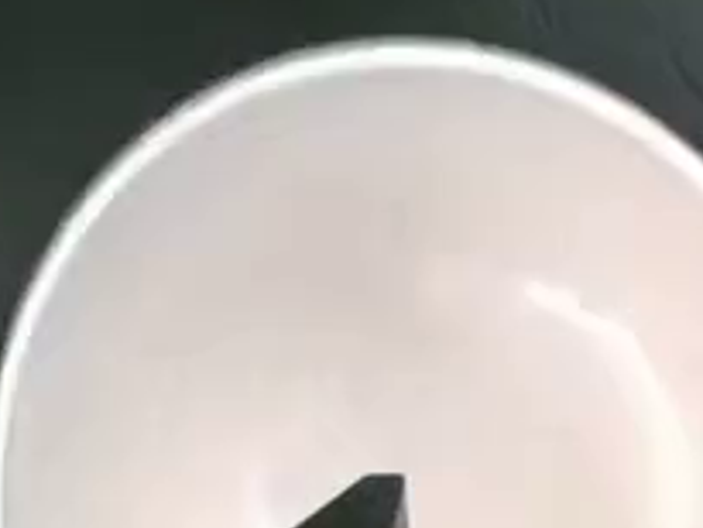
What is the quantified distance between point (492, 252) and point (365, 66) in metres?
0.053

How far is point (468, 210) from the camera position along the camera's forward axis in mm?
213

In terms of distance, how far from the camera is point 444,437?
23.9 cm

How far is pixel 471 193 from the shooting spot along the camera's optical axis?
0.686 ft

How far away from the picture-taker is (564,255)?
215mm

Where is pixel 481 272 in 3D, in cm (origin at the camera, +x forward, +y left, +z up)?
(22.6, -2.7, -0.2)

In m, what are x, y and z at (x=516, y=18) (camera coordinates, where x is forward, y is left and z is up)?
(0.255, -0.038, 0.056)

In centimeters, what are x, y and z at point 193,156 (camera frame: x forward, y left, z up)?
(19.8, 2.6, 1.8)

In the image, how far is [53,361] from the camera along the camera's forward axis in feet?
0.678

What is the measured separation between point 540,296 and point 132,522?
0.092 metres

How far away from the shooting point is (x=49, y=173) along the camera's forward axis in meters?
0.313

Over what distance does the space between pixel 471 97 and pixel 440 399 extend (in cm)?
7.8

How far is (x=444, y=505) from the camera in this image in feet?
0.780

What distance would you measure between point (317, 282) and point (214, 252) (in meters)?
0.023

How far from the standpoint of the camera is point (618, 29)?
243mm

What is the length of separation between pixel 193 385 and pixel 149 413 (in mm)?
11

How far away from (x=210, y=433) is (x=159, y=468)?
13 mm

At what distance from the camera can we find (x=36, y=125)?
12.53 inches
